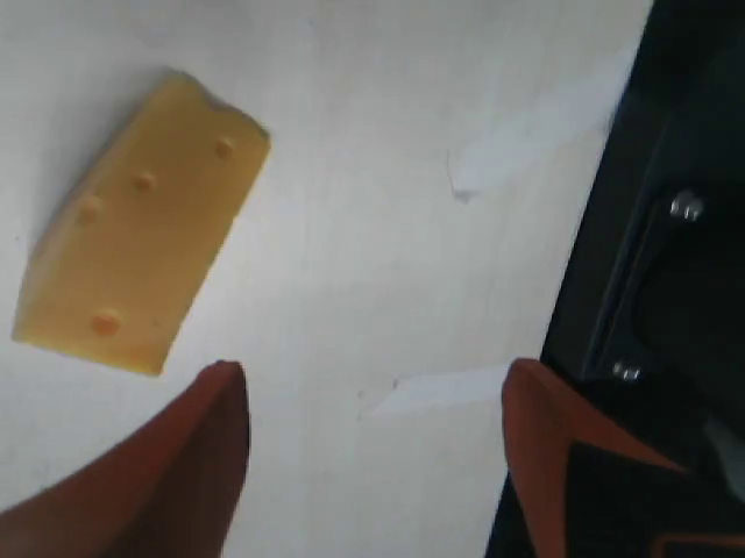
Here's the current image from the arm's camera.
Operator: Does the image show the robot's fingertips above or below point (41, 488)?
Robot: above
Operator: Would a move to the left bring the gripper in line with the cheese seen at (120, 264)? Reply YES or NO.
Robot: YES
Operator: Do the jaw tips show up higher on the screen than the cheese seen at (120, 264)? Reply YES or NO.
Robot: NO
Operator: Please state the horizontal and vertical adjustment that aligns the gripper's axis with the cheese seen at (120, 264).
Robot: 0.059 m left, 0.023 m up
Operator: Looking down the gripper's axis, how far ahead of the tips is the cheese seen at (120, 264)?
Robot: approx. 0.023 m
